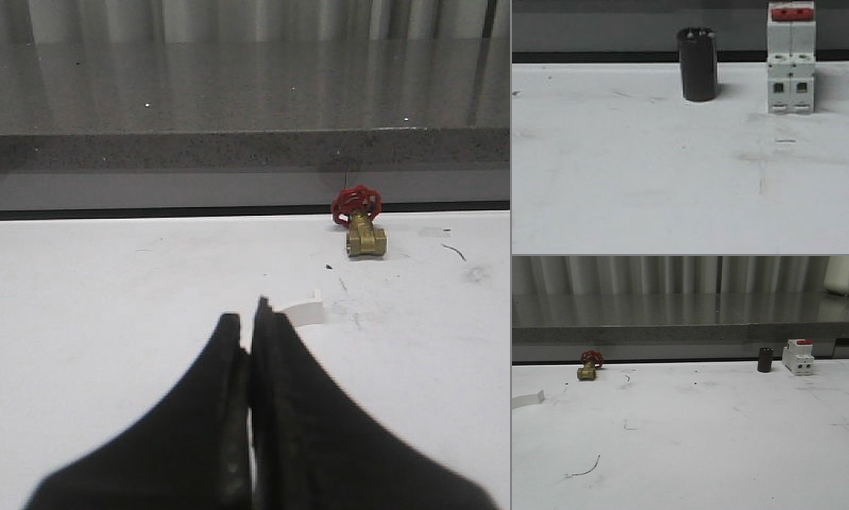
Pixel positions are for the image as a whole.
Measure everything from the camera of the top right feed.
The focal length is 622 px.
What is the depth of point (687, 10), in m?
0.537
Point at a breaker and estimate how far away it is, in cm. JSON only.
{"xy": [792, 58], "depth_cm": 45.5}
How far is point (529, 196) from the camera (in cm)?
40.6
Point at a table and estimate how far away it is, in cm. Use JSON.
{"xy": [568, 244], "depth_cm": 36.4}
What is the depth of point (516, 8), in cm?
54.2
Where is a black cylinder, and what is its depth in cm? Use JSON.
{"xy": [697, 62], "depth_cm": 47.9}
